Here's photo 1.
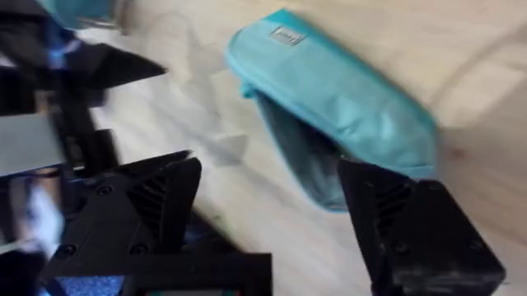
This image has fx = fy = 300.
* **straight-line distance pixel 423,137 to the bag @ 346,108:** 6 centimeters
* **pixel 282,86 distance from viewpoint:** 27 centimeters
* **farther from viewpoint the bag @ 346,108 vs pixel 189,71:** pixel 189,71
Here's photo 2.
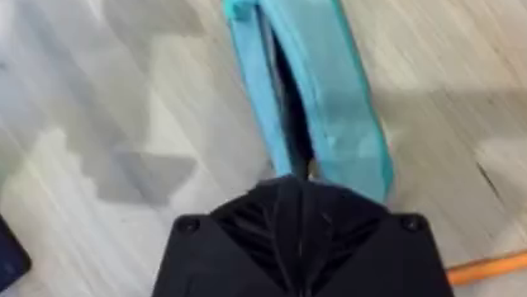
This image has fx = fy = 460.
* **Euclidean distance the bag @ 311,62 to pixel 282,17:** 3 centimeters
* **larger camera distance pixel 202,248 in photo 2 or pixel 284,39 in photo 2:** pixel 284,39 in photo 2
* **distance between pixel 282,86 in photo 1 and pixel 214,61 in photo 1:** 21 centimeters
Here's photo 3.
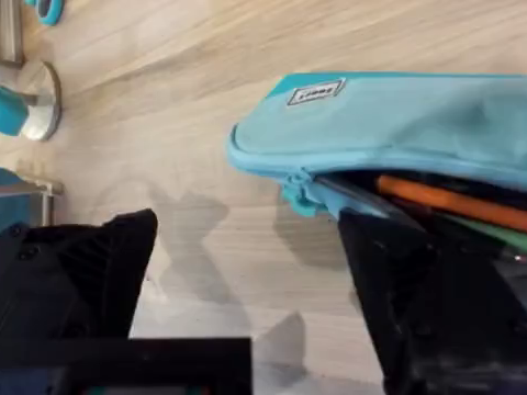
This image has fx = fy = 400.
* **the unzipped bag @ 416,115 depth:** 18 centimeters
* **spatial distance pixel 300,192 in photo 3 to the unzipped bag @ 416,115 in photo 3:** 7 centimeters
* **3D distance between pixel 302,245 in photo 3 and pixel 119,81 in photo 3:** 26 centimeters
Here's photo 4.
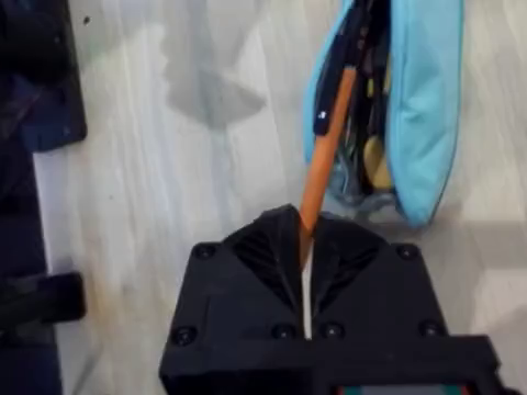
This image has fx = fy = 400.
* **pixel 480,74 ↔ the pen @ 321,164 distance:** 20 centimeters
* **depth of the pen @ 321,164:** 19 centimeters
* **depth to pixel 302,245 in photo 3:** 31 centimeters
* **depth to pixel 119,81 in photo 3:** 41 centimeters
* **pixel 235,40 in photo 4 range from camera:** 37 centimeters
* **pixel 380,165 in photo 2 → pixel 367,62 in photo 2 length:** 10 centimeters
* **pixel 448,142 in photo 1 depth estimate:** 28 centimeters
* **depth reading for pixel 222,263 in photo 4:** 16 centimeters
